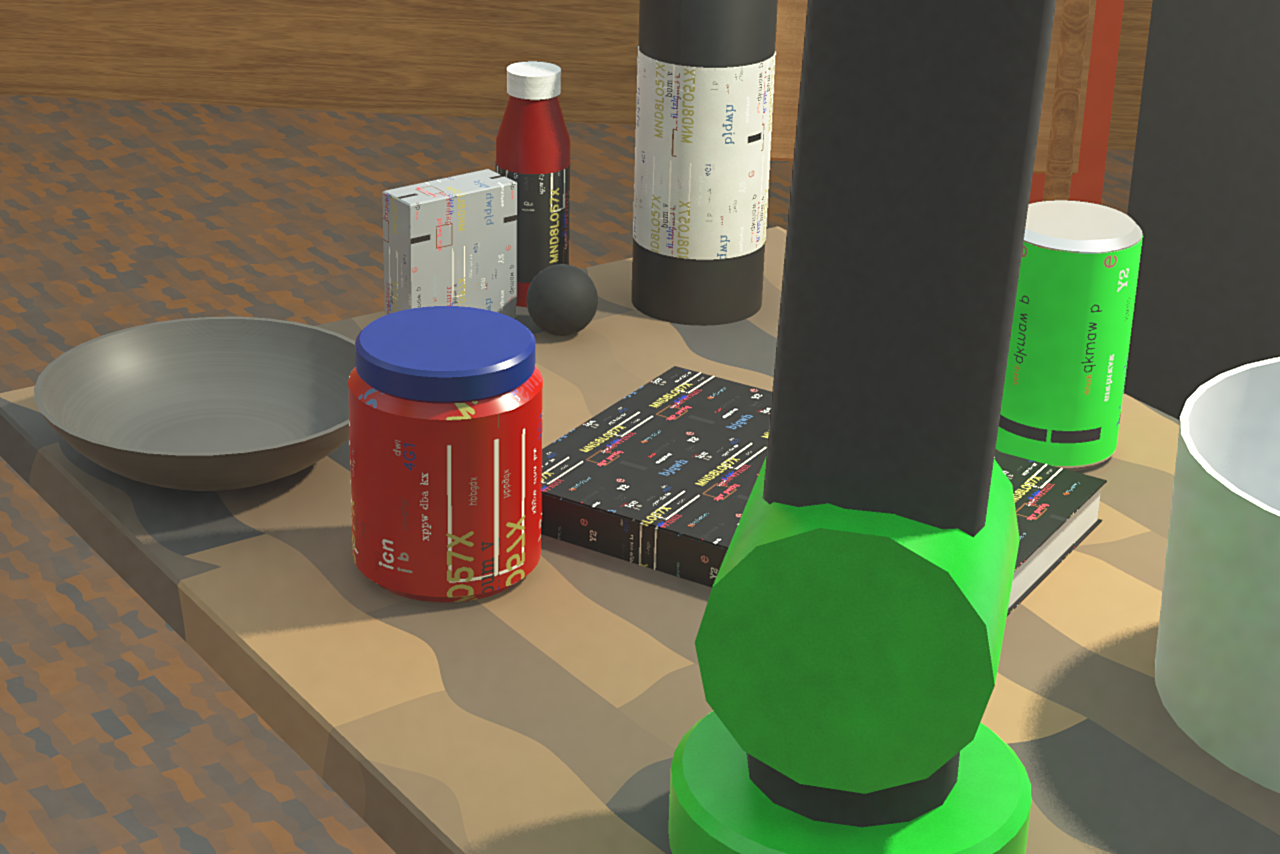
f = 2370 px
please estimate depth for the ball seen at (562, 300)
Roughly 1.30 metres

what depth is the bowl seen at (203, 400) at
Roughly 1.21 metres

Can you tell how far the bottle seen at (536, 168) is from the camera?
Roughly 1.33 metres

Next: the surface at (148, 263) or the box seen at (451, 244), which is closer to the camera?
The box seen at (451, 244)

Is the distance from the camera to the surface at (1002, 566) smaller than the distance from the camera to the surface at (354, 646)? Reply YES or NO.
YES

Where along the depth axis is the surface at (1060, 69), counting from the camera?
Roughly 2.52 metres

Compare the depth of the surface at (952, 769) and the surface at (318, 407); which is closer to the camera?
The surface at (952, 769)

